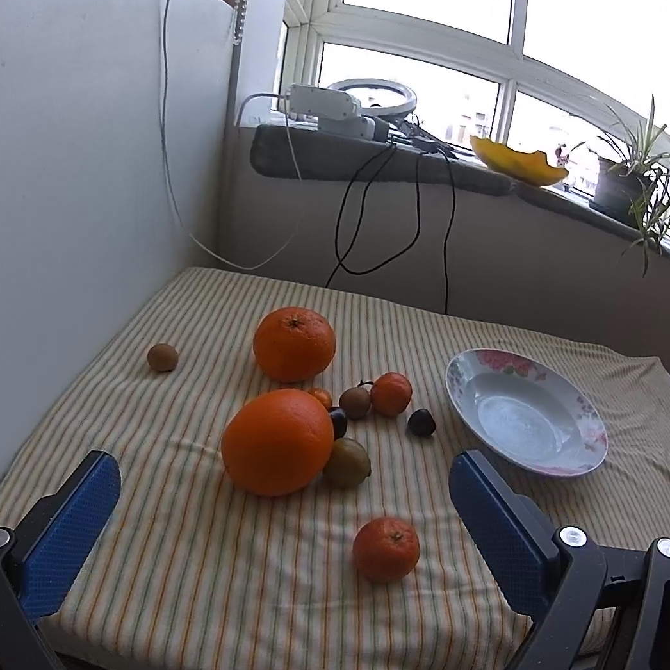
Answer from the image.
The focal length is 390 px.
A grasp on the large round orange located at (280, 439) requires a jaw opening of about 7 centimeters.
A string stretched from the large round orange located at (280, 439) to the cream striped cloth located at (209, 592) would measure 10 centimeters.
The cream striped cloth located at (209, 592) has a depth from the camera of 18 centimeters.
